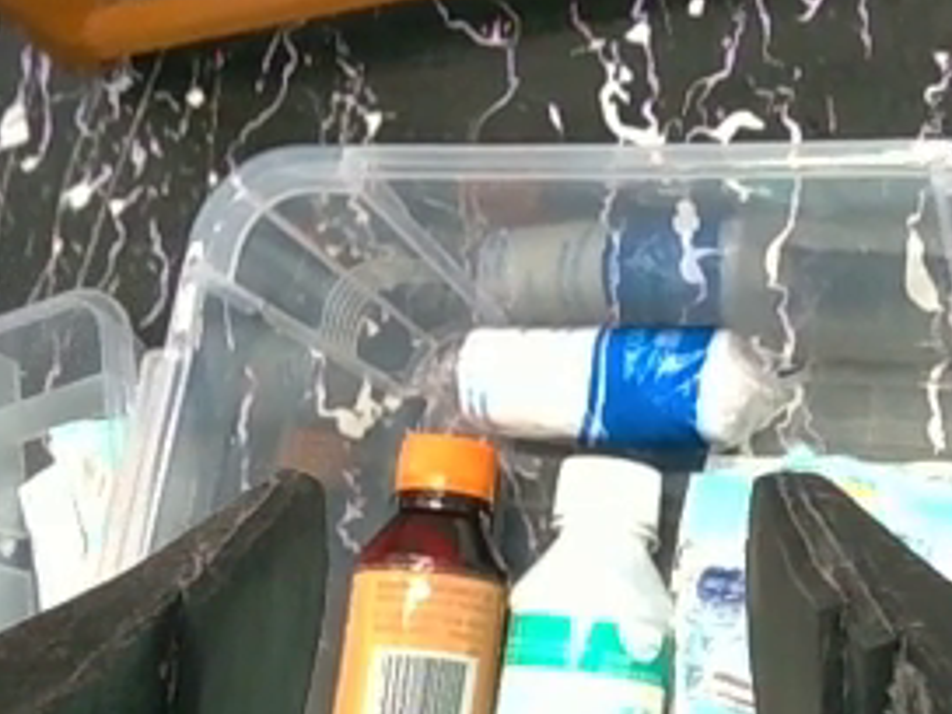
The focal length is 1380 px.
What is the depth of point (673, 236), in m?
0.333
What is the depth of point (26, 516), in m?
0.458
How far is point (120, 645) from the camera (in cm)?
9.2
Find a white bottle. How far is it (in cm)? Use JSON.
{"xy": [593, 610], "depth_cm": 35.6}
